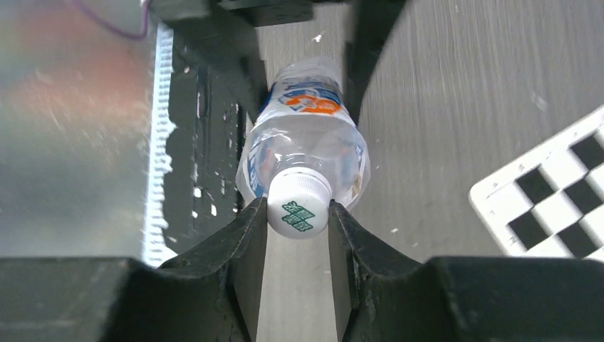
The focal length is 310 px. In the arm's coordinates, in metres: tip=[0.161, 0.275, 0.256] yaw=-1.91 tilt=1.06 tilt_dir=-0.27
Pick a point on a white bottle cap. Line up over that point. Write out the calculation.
White bottle cap: pixel (298, 199)
Where the gripper would land: (297, 206)
Offset right in the picture ~ 0.003 m
Offset up in the picture ~ 0.003 m
Picture right, in the arm's axes = (cos(yaw), sin(yaw)) = (cos(-1.91), sin(-1.91)) = (-0.333, -0.943)
Picture up, in the arm's axes = (-sin(yaw), cos(yaw)) = (0.943, -0.333)
Move = offset right * picture right + offset up * picture up = 0.003 * (-0.333, -0.943) + 0.003 * (0.943, -0.333) = (0.002, -0.004) m
Goal = tip + move = (0.161, 0.275) + (0.002, -0.004) = (0.163, 0.271) m
Length of the move = sqrt(0.002**2 + (-0.004)**2) = 0.004 m
Lined up before moving (within 0.02 m)? 0.004 < 0.02, so yes
